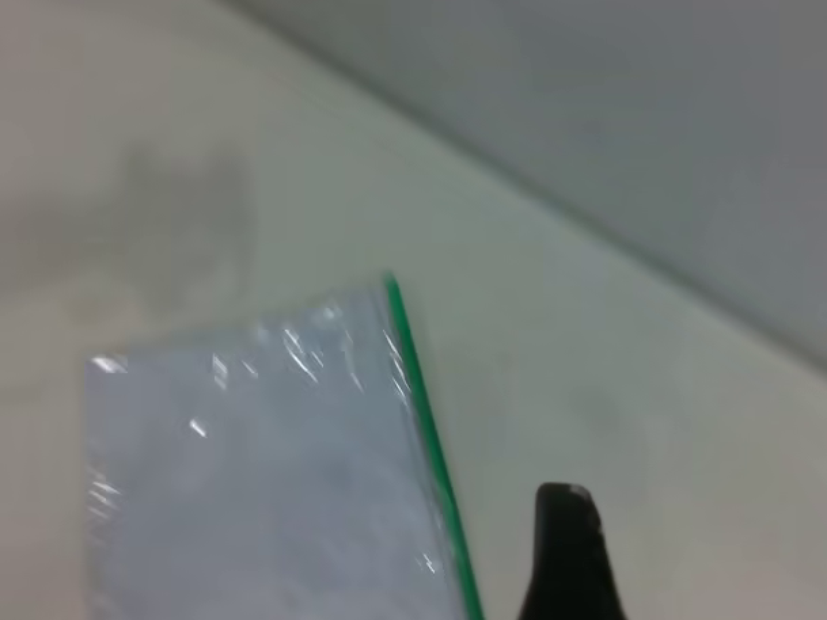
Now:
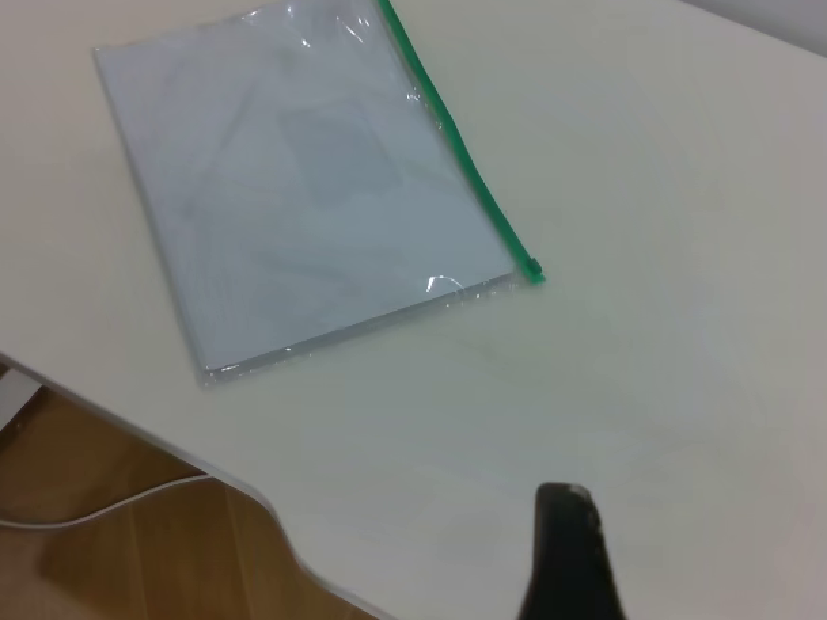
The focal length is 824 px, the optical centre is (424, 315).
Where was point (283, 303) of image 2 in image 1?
out of view
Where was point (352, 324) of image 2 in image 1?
out of view
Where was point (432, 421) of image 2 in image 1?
out of view
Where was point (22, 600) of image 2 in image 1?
out of view
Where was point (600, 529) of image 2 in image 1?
on the gripper
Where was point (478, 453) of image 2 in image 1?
out of view
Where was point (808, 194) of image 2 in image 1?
out of view
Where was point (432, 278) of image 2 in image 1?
out of view
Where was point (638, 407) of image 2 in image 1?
out of view
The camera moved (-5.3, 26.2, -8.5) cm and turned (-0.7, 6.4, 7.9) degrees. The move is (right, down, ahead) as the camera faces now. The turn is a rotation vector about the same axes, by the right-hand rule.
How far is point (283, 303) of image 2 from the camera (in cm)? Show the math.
Match in image 1: out of view, so can't triangulate
Depth by eye ≈ 53.5 cm
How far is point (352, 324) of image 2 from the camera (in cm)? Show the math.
Match in image 1: out of view, so can't triangulate
Depth by eye ≈ 53.2 cm
